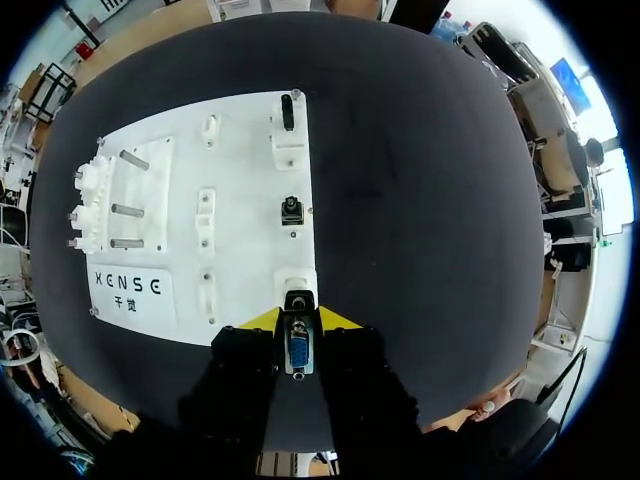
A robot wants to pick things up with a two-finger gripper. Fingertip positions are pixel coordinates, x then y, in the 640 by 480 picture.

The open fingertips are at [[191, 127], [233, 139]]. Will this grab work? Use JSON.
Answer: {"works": true}

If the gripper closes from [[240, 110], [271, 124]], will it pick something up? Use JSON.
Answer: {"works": false, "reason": "misses"}

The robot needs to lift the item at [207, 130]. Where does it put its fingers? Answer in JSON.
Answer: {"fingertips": [[196, 132], [227, 134]]}

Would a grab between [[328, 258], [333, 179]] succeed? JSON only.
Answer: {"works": false, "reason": "misses"}

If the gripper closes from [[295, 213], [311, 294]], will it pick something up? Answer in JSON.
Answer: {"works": false, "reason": "finger_hits_object"}

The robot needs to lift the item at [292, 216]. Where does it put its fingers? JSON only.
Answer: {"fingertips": [[269, 212], [315, 216]]}

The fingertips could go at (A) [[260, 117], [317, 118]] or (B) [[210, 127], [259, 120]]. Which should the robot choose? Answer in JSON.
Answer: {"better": "A", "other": "misses"}

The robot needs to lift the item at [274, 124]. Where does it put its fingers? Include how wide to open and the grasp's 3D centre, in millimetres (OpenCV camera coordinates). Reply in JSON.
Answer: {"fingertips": [[261, 126], [315, 122]], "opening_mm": 44, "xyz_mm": [-16, -90, 156]}

